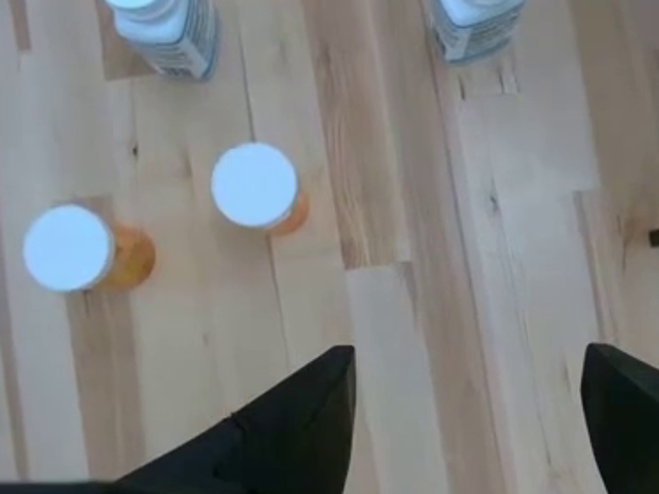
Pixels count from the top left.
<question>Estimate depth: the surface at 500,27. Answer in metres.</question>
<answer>It's 0.335 m away.</answer>
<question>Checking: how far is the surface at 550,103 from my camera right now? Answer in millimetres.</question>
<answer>About 367 mm.</answer>
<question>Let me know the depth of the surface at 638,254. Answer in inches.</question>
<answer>13.8 in, roughly.</answer>
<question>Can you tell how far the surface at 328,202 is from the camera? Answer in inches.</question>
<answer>Estimated at 14.9 in.</answer>
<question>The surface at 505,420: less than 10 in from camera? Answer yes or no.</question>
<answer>no</answer>
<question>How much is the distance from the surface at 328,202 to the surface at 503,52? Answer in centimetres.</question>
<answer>roughly 15.3 cm</answer>
